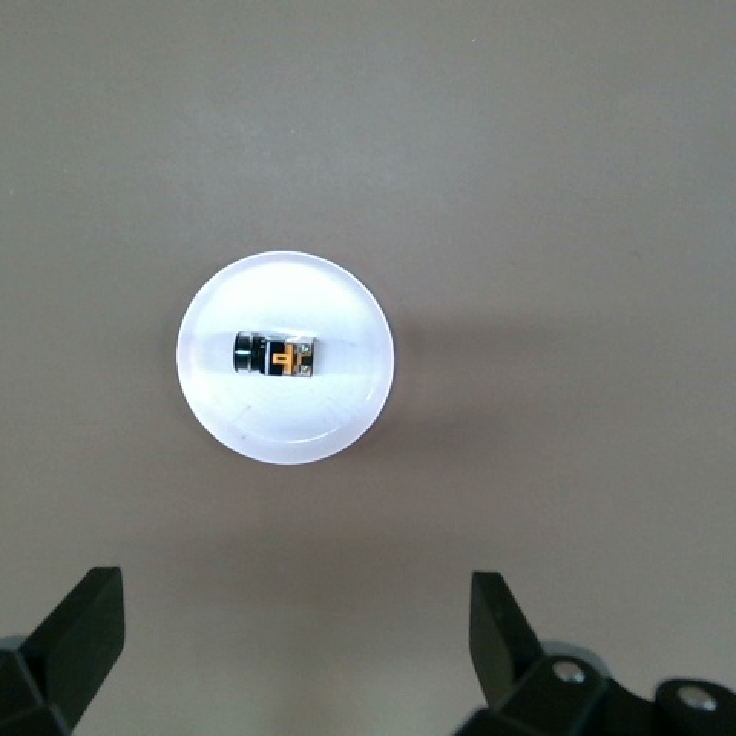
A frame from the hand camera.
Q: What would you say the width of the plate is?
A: Approximately 7.4 in.
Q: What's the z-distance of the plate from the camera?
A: Approximately 21.2 in.
